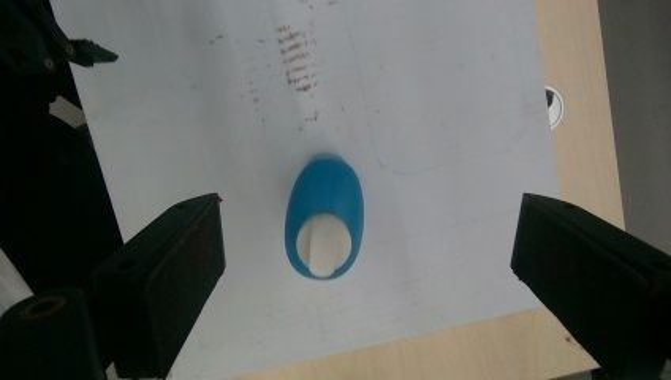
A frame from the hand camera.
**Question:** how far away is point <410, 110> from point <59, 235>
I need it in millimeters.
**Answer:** 560 millimeters

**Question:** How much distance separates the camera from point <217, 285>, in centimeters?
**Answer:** 39.9 centimeters

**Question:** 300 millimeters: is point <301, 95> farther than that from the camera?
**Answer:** yep

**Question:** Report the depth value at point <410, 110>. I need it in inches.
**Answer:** 15.1 inches

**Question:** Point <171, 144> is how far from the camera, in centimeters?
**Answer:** 37.8 centimeters

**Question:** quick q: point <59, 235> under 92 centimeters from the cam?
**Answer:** yep

